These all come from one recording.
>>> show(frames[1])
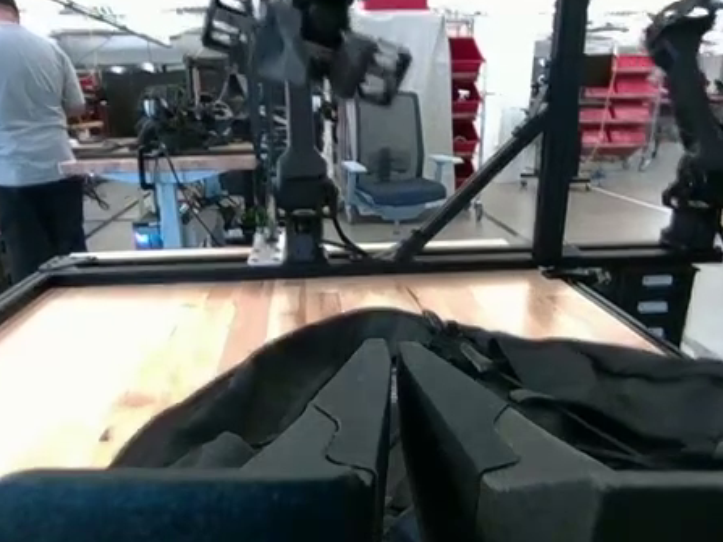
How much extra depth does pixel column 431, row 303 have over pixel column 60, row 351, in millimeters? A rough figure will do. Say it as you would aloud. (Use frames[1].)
one hundred fifteen millimetres
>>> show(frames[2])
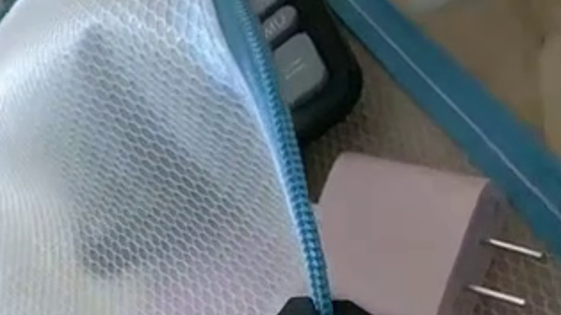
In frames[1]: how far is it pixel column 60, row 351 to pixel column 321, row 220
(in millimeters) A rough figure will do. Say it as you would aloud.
three hundred seventy-four millimetres
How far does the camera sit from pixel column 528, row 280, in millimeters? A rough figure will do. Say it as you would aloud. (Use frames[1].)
seven hundred twelve millimetres
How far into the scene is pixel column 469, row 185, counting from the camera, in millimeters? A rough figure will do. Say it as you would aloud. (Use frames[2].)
one hundred forty-eight millimetres
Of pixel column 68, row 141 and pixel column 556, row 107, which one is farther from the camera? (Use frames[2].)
pixel column 68, row 141
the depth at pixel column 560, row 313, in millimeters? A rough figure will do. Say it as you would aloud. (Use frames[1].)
six hundred five millimetres
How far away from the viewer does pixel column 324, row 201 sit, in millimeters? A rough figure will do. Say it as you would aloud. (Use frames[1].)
seven hundred thirty-three millimetres
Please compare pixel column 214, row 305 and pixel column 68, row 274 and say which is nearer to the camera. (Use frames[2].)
pixel column 214, row 305
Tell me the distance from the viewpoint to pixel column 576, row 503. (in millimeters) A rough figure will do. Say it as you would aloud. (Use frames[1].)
forty-two millimetres
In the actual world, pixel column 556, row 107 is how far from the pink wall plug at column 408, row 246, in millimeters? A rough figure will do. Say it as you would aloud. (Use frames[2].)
fifty-nine millimetres
